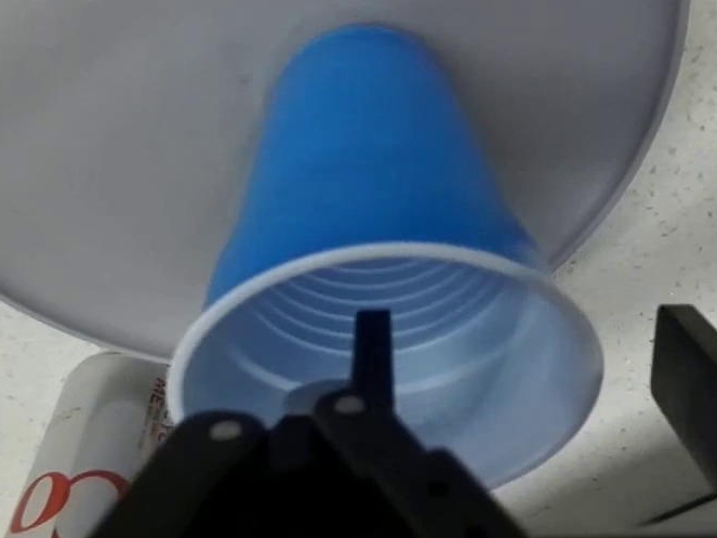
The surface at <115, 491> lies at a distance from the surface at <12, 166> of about 12 cm.
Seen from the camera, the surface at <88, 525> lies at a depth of 27 cm.
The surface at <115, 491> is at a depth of 29 cm.
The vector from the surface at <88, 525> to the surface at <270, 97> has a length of 16 cm.
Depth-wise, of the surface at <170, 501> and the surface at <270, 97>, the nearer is the surface at <170, 501>.
